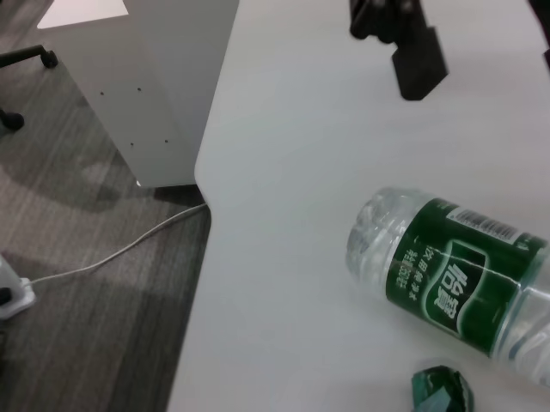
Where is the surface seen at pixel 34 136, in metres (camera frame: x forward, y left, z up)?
(1.563, 0.732, 0.212)

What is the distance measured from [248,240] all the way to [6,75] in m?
1.85

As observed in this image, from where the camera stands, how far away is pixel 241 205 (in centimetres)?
36.1

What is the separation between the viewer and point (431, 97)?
398 mm

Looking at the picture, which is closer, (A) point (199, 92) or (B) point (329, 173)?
(B) point (329, 173)

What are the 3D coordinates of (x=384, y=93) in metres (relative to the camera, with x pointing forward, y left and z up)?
(0.413, -0.082, 0.090)

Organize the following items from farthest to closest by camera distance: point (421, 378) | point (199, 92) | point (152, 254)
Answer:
point (152, 254)
point (199, 92)
point (421, 378)

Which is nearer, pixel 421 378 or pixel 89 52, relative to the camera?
pixel 421 378

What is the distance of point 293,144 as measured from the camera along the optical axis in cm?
39.4

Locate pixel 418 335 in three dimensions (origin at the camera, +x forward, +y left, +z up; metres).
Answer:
(0.270, -0.071, -0.066)

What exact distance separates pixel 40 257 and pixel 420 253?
117.9 cm

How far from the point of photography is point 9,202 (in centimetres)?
138.5

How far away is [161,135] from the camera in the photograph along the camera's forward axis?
1.08 metres

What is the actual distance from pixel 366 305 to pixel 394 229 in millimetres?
62

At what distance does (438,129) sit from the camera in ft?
1.23

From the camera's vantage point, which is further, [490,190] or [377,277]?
[490,190]

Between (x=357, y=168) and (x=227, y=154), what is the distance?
104 mm

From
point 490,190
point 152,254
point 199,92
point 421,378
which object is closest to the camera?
point 421,378

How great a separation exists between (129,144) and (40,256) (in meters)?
0.36

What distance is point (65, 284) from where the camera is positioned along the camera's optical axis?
1.17 meters

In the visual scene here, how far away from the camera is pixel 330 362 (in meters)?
0.27

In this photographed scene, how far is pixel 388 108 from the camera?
1.313ft

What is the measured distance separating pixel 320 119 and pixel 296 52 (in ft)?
0.34
